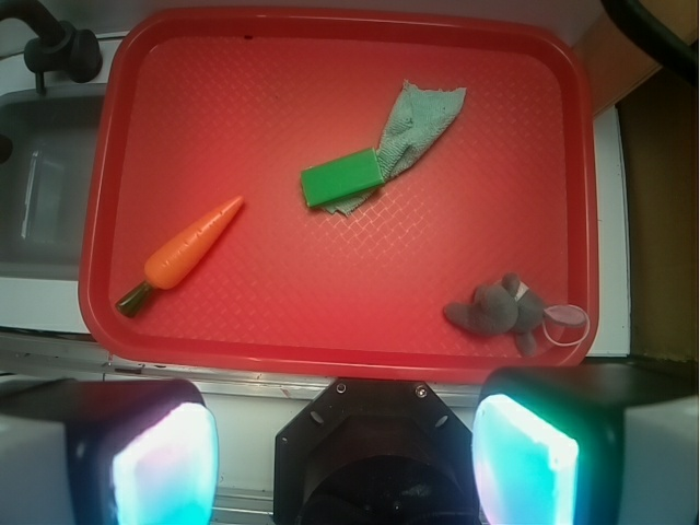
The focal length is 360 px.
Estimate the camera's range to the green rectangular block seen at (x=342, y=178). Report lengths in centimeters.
28.7 cm

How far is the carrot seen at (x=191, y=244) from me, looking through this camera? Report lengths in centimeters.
28.5 cm

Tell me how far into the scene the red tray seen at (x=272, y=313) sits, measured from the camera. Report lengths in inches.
11.6 in

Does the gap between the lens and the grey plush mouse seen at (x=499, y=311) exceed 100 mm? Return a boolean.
True

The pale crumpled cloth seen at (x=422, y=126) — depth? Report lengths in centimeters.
29.8 cm

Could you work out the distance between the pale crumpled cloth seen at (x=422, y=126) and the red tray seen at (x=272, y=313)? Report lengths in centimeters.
19.9 cm

